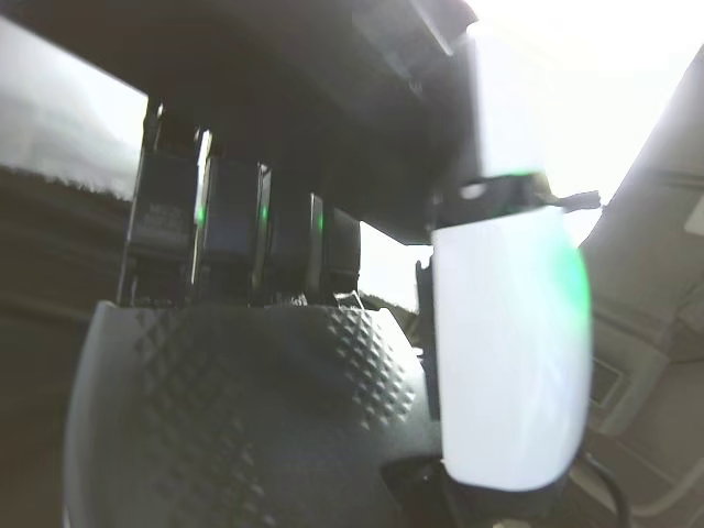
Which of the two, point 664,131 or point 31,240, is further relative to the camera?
point 664,131

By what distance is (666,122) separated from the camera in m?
1.548

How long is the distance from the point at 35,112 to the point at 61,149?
31 mm

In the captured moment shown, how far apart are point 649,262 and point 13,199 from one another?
6.878ft

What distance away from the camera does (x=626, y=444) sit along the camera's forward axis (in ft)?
5.371

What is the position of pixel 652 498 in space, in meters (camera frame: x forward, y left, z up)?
(1.560, -1.279, -0.922)

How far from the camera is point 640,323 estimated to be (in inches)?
63.55

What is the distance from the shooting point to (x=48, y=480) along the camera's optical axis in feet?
1.324

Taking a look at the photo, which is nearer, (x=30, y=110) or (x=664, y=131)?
(x=30, y=110)

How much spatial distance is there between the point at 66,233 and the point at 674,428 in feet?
7.301

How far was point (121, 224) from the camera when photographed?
65.7 centimetres

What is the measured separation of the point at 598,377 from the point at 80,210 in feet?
6.488

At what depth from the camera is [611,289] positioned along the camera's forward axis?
165.3cm

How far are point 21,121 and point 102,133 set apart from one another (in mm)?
58

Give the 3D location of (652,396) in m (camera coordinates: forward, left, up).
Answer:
(1.605, -1.301, -0.477)

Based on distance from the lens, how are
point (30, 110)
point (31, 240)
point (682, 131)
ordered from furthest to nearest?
point (682, 131) > point (31, 240) > point (30, 110)

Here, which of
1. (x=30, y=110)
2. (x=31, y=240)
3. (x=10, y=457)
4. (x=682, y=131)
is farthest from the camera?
(x=682, y=131)

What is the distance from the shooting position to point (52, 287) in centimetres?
51.3

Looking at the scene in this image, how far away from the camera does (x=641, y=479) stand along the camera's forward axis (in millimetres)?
1596

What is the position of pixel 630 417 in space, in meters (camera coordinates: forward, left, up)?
(1.634, -1.220, -0.580)

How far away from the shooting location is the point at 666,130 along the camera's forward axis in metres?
1.546

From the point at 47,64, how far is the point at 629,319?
200.8 centimetres

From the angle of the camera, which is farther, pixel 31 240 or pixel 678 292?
pixel 678 292
